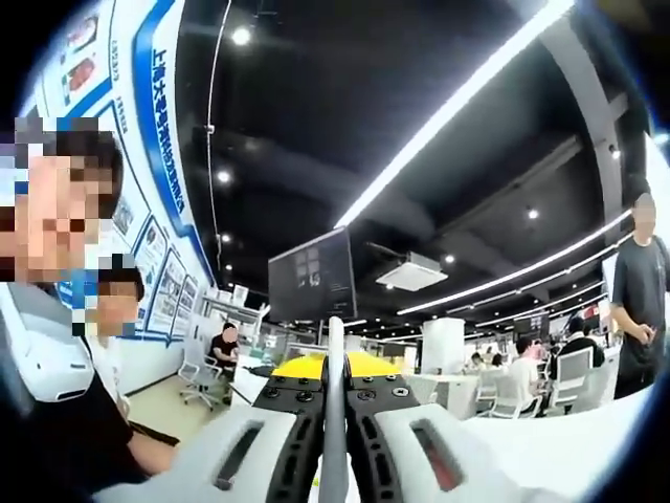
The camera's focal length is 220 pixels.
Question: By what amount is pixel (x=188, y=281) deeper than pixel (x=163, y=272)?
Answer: 108cm

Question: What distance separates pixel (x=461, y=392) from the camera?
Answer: 254cm

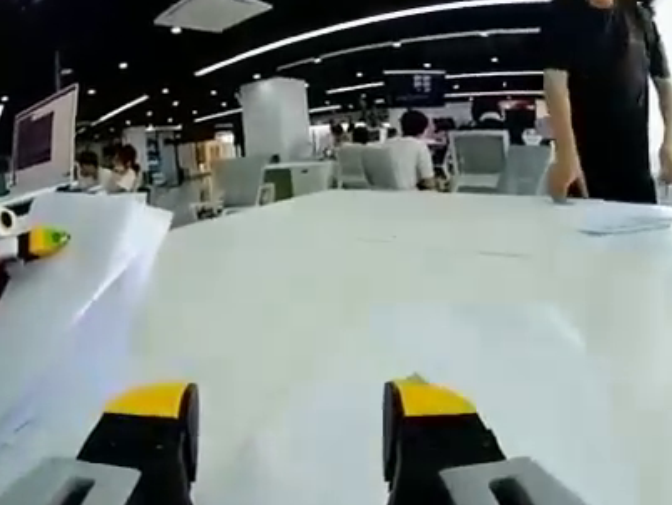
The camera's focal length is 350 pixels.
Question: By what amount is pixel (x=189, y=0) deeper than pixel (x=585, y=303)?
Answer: 208cm

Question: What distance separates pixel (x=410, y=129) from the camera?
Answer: 250cm

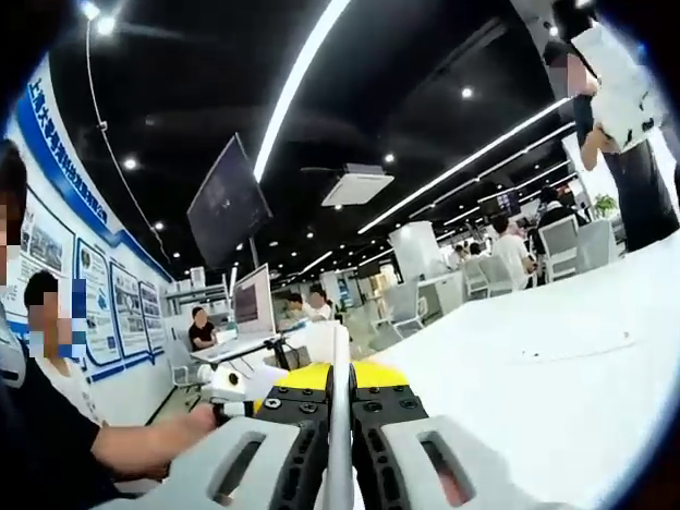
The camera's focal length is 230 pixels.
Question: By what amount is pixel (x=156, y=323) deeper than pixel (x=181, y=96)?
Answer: 146cm

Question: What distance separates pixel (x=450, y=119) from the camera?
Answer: 264cm

